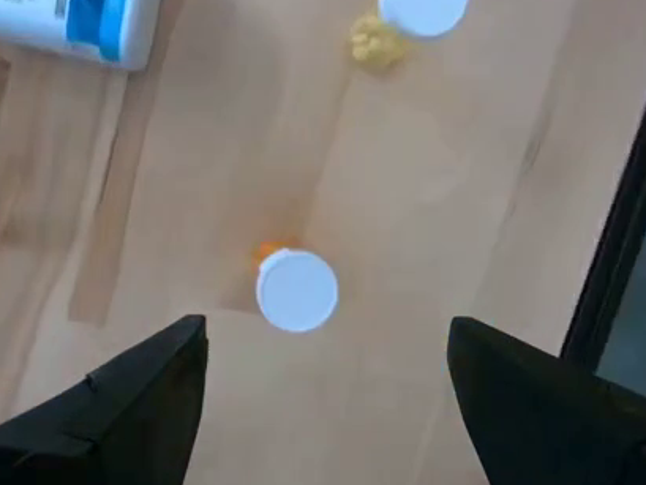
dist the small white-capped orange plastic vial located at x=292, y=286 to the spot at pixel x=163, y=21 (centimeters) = 12.4
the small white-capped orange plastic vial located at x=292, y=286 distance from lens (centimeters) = 16.2
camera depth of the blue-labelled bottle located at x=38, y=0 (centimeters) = 15.9
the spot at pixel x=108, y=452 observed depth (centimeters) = 5.8
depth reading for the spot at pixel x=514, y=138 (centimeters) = 23.9
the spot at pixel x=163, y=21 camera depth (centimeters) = 20.3
